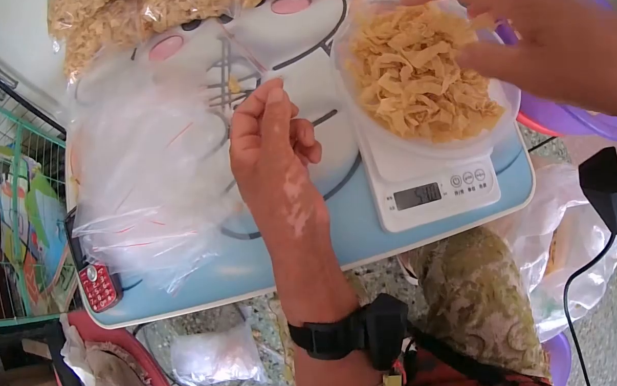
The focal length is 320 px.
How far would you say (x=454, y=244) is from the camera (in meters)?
0.341

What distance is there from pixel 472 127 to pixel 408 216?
103 mm

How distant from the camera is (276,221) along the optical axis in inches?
8.95

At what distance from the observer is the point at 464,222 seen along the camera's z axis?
0.966 feet

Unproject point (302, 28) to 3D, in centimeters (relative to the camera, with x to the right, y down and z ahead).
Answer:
(-1.6, -20.0, 35.1)

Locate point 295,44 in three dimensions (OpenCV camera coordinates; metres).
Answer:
(-0.022, -0.176, 0.348)

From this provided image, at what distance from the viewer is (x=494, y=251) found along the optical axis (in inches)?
12.53

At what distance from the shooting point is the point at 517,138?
12.51 inches

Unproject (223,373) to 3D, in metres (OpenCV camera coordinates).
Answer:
(-0.241, 0.451, 0.695)

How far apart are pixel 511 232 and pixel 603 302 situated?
2.690ft

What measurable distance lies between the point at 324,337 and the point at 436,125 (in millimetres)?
203

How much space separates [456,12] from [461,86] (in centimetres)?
6.3

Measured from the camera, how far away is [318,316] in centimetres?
24.7

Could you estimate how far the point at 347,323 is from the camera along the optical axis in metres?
0.252

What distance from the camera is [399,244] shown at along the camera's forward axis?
300 millimetres

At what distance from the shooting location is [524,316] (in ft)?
1.040

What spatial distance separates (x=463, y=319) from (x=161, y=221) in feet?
1.194
